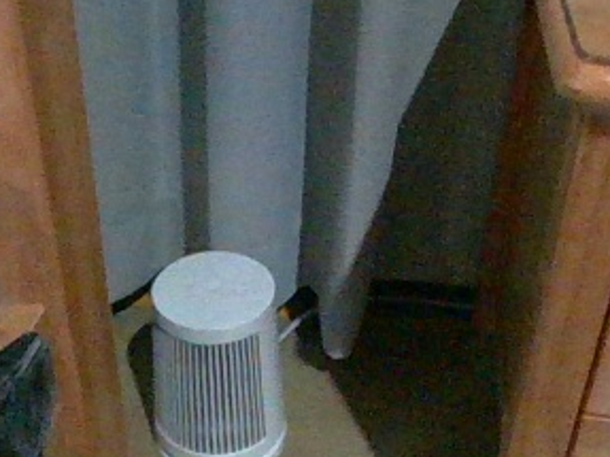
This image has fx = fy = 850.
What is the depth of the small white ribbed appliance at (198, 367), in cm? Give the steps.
Actual size ≈ 11.5 cm
Edges: (156, 369), (277, 366)
Apparent size = √((277 - 156)² + (369 - 366)²) = 121 px
Depth = focal length · actual size / apparent size = 850 · 11.5 / 121 = 80.8 cm
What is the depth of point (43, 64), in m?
0.355
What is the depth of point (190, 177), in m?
0.902
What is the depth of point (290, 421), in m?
0.892
